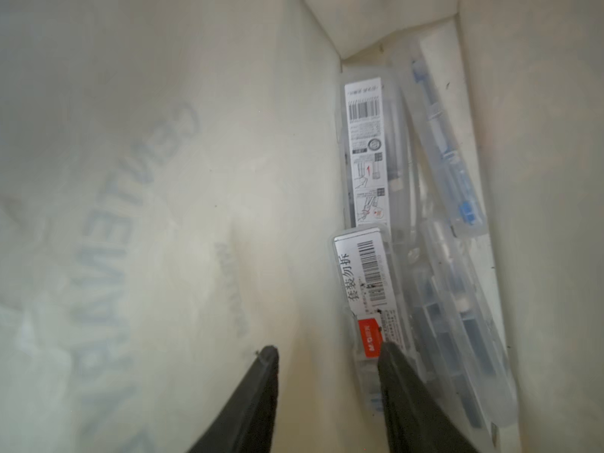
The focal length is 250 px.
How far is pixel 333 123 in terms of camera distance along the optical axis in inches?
6.77

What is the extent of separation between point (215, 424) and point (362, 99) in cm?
18.0

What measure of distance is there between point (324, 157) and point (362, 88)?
5.5 centimetres

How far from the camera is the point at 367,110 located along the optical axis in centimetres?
17.3

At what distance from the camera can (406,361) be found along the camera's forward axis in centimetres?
7.9

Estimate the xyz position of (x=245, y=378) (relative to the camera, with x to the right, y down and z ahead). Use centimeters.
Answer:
(-1.7, 4.3, 7.9)

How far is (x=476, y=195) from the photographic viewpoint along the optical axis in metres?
0.161

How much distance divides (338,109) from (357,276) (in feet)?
0.348

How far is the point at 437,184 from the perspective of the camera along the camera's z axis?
0.169 m

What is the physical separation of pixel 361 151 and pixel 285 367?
0.437 feet

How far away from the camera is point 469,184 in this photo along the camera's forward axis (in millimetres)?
162

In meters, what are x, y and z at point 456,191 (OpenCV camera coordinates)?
(0.107, -0.022, 0.166)

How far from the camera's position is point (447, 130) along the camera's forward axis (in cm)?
16.4

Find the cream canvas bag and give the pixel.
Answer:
[156,195]

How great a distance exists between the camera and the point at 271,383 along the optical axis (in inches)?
3.56

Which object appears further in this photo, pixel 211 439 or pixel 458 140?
pixel 458 140
